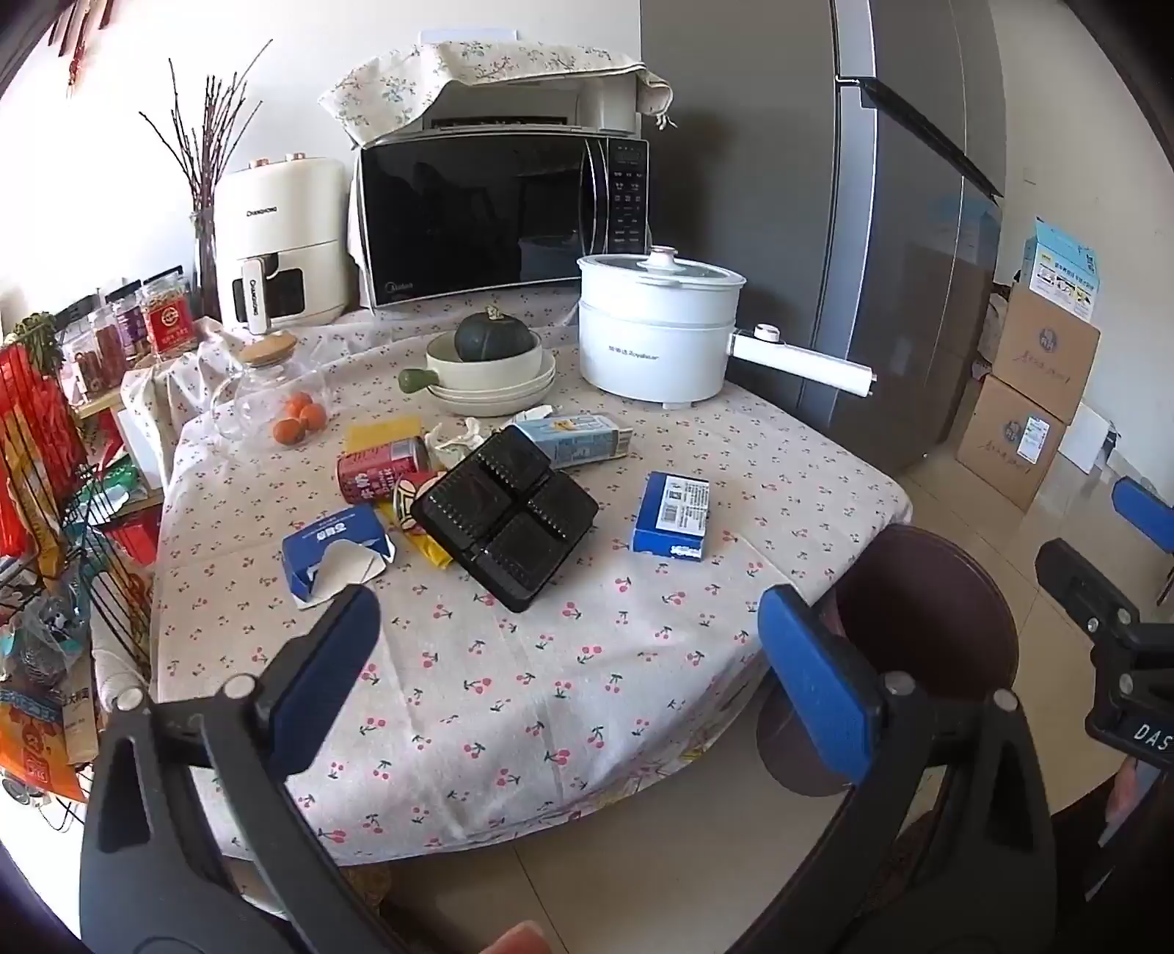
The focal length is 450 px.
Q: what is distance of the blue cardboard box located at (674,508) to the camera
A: Roughly 371 millimeters
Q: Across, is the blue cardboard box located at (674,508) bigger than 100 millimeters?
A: Nope
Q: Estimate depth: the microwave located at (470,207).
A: Roughly 561 millimeters
